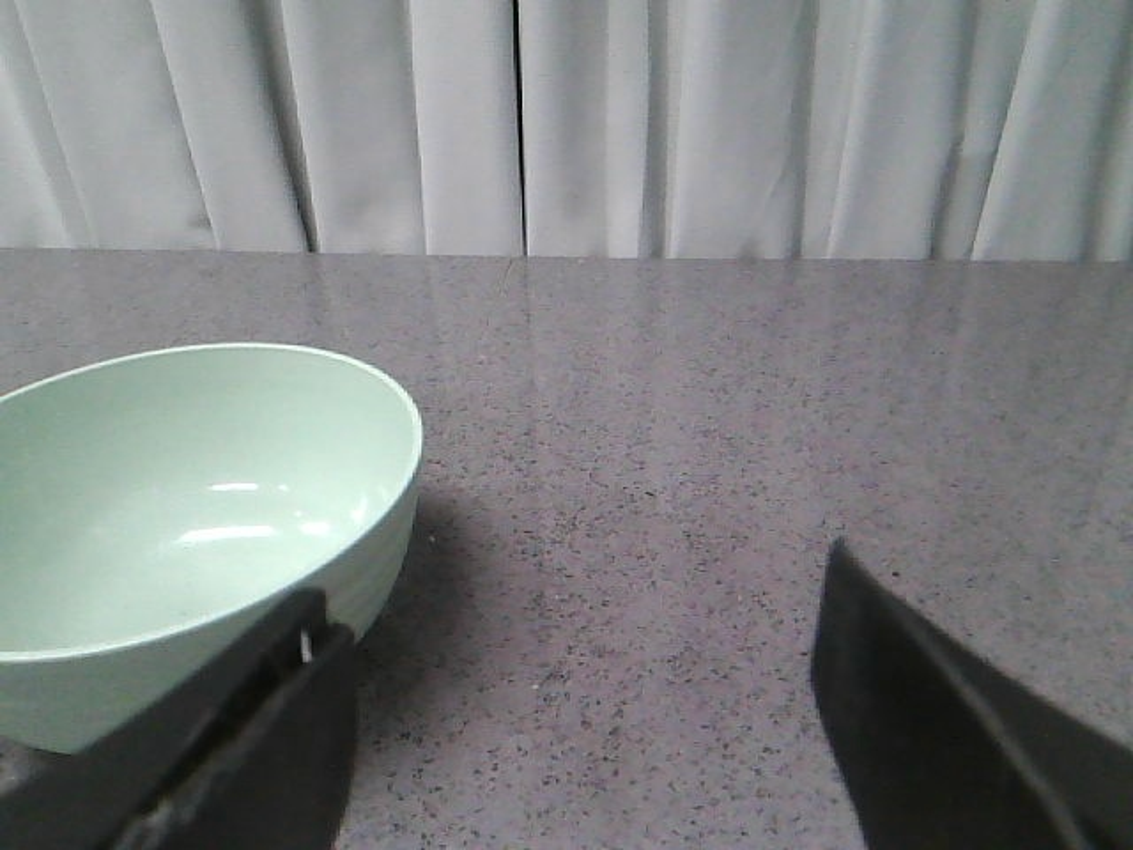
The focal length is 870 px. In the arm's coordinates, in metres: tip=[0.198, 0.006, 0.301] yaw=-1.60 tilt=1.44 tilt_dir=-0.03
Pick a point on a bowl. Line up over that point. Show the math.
Bowl: pixel (186, 486)
Going straight down, the gripper lands: below the image
Gap right in the image ≈ -0.190 m
Gap up in the image ≈ 0.263 m
Image right, in the arm's axes = (cos(yaw), sin(yaw)) = (cos(-1.60), sin(-1.60)) = (-0.029, -1.000)
Image up, in the arm's axes = (-sin(yaw), cos(yaw)) = (1.000, -0.029)
Move = gap right * image right + gap up * image up = -0.190 * (-0.029, -1.000) + 0.263 * (1.000, -0.029) = (0.269, 0.182) m
Goal = tip + move = (0.198, 0.006) + (0.269, 0.182) = (0.467, 0.188) m
Distance to move = sqrt(0.269^2 + 0.182^2) = 0.325 m
Lined up before the move (within 0.02 m)? 0.325 >= 0.02, so no
